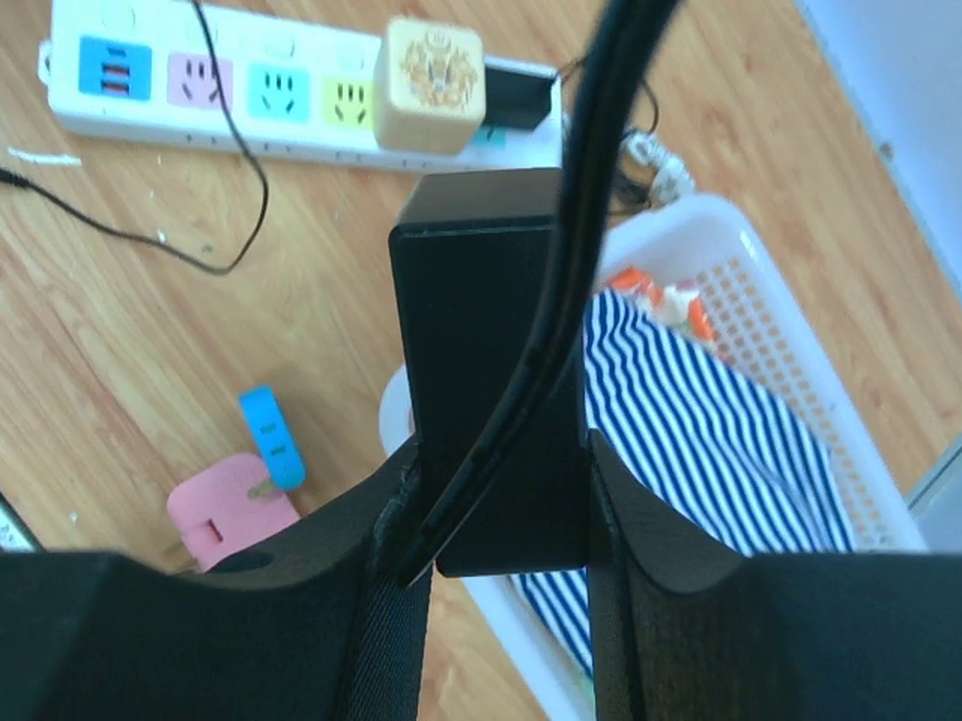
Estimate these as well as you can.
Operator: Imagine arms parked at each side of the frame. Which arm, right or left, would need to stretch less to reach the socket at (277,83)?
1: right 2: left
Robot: 2
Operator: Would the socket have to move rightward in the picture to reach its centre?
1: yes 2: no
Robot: 1
